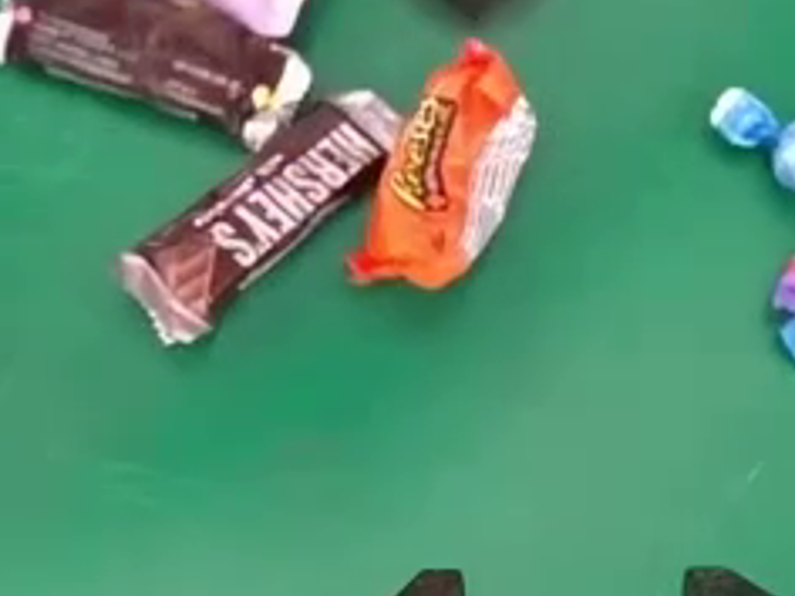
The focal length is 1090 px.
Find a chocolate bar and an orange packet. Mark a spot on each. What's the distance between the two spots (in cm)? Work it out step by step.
Chocolate bar: at (240, 230), depth ≈ 28.4 cm
Orange packet: at (466, 139), depth ≈ 28.8 cm
Offset in the image plane ≈ 6.4 cm
Depth offset = 28.8 − 28.4 = 0.4 cm
Distance = √(offset in the image plane² + depth offset²) = √(6.4² + 0.4²) = 6.4 cm
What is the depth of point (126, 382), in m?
0.279
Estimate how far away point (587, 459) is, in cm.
28.5
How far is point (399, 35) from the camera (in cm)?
31.9
